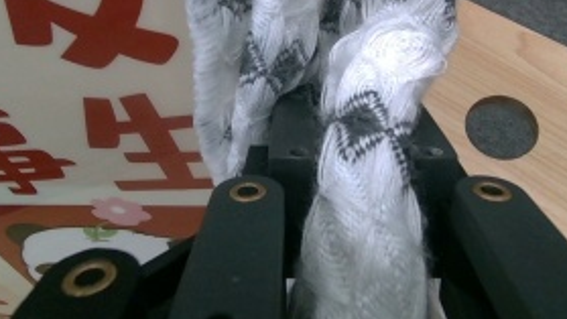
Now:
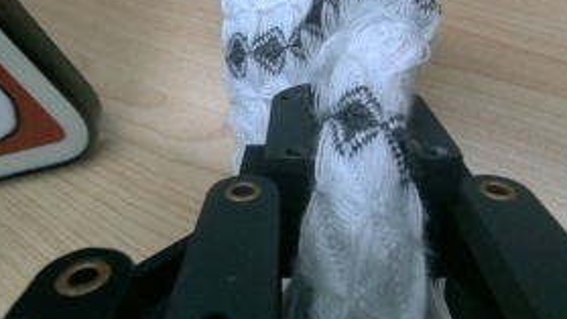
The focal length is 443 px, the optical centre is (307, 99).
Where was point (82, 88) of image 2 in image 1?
out of view
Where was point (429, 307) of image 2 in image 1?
on the gripper
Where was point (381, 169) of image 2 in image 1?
moved
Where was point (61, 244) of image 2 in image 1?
out of view
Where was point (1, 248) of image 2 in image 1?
out of view
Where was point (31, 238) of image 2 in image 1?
out of view
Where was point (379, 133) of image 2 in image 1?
moved
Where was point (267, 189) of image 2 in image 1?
on the gripper
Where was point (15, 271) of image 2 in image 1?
out of view
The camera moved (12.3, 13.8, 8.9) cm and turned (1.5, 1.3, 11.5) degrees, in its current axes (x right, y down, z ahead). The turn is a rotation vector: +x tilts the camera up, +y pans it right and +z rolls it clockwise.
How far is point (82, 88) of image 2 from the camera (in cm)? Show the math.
In image 1: out of view, so can't triangulate
Depth ≈ 16.9 cm
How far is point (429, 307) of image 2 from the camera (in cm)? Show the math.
In image 1: it moves with the camera, so can't triangulate
Depth ≈ 7.0 cm
